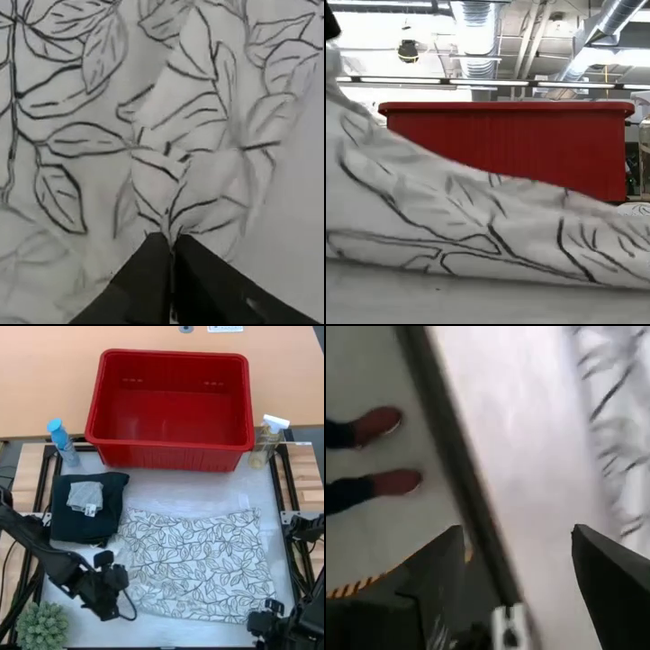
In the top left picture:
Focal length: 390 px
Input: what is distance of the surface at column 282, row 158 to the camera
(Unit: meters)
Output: 0.233 meters
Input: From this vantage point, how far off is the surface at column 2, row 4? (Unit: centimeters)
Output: 22.1 centimeters
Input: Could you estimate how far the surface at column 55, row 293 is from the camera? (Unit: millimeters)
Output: 197 millimeters
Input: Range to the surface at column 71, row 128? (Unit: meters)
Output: 0.214 meters
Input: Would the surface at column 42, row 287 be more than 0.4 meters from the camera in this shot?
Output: no
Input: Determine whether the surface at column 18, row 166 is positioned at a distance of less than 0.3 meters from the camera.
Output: yes
